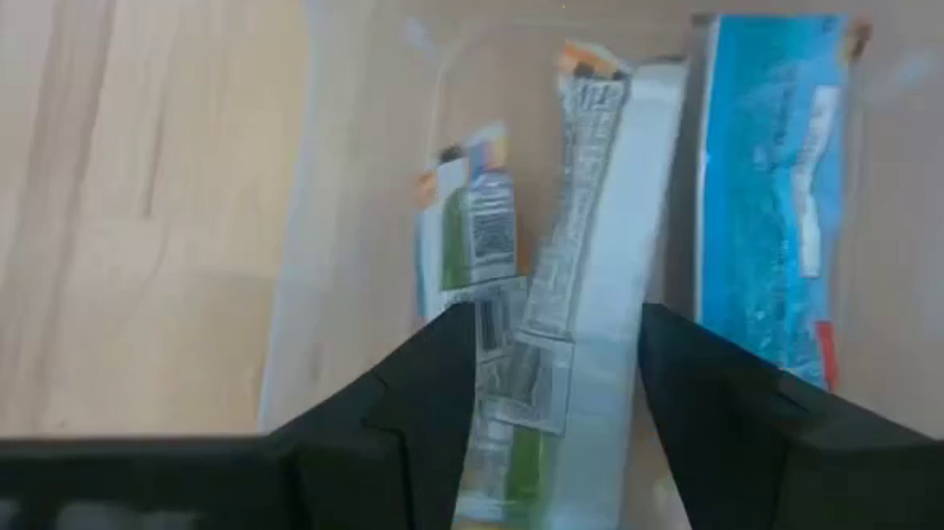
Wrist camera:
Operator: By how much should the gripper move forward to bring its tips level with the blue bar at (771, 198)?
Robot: 2.2 centimeters.
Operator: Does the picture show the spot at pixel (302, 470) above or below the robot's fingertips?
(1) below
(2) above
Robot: 1
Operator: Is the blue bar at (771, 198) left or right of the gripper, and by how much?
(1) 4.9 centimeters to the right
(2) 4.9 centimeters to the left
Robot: 1
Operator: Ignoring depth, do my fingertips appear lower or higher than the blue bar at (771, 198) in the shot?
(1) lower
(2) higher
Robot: 1
